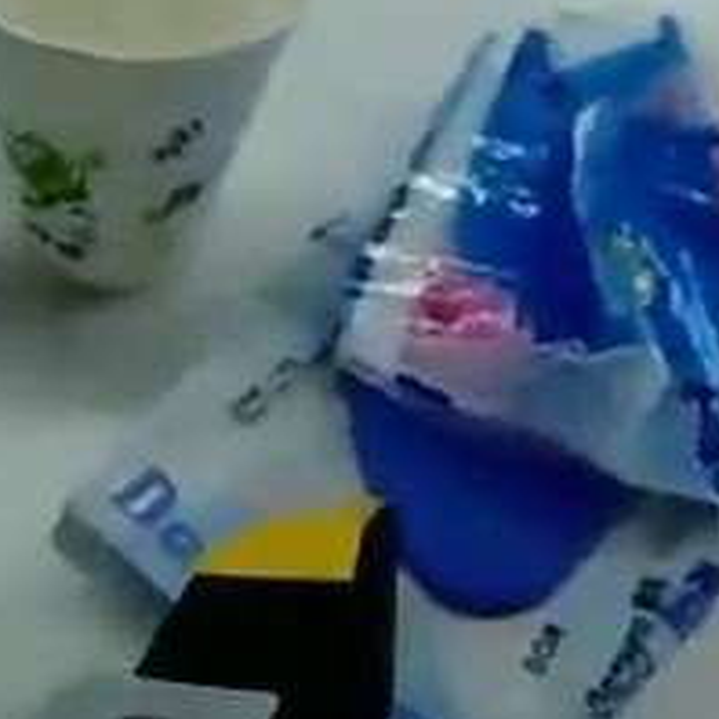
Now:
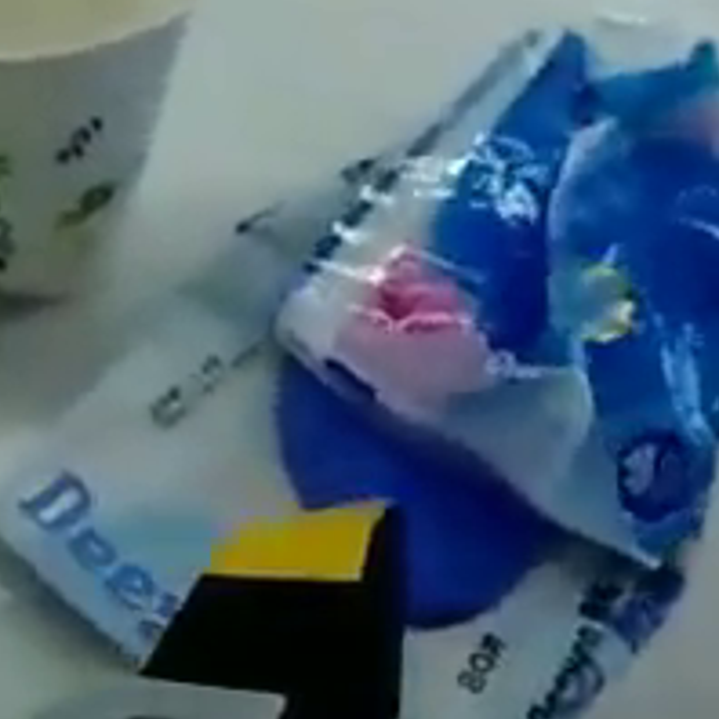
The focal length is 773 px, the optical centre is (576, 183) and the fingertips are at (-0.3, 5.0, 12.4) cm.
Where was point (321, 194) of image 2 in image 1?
[372, 206]
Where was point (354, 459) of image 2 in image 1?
[408, 463]
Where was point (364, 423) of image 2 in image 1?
[433, 427]
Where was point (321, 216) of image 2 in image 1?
[364, 230]
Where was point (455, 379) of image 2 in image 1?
[514, 375]
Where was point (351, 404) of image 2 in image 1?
[418, 411]
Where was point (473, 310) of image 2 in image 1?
[512, 306]
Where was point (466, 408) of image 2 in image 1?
[535, 401]
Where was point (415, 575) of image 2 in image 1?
[459, 570]
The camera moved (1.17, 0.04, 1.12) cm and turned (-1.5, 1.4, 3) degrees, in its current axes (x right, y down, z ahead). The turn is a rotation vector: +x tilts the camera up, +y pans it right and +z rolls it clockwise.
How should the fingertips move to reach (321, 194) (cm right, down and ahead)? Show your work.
Match in image 1: (372, 206)
Lens distortion: too large to triangulate
Depth by eye ≈ 18.2 cm
Right of the camera ≈ -6.2 cm
Down from the camera ≈ 0.3 cm
From the fingertips = (right, down, depth) - fingertips = (-6.2, 0.3, 18.2) - (-0.3, 5.0, 12.4) = (-5.9, -4.7, 5.8) cm
Between the fingers? no
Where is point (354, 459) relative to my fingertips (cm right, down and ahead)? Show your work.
Match in image 1: (408, 463)
Lens distortion: too large to triangulate
Depth by eye ≈ 14.9 cm
Right of the camera ≈ -4.6 cm
Down from the camera ≈ 5.7 cm
From the fingertips = (right, down, depth) - fingertips = (-4.6, 5.7, 14.9) - (-0.3, 5.0, 12.4) = (-4.3, 0.7, 2.5) cm
Between the fingers? no
